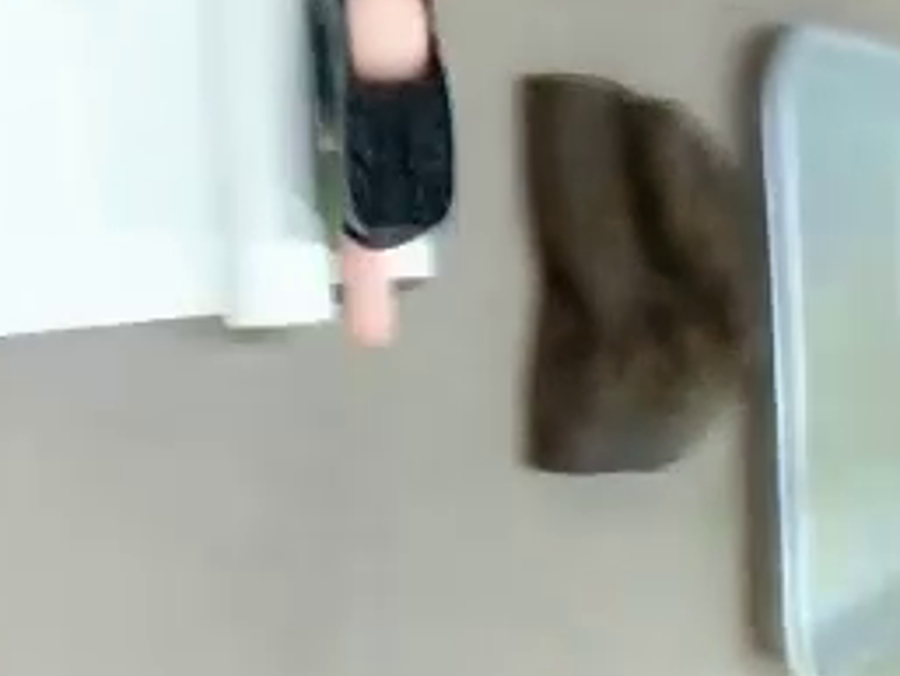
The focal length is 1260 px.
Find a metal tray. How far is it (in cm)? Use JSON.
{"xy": [873, 127], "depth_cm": 74.3}
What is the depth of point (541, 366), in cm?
50.5
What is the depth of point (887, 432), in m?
0.79
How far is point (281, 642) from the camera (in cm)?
41.6
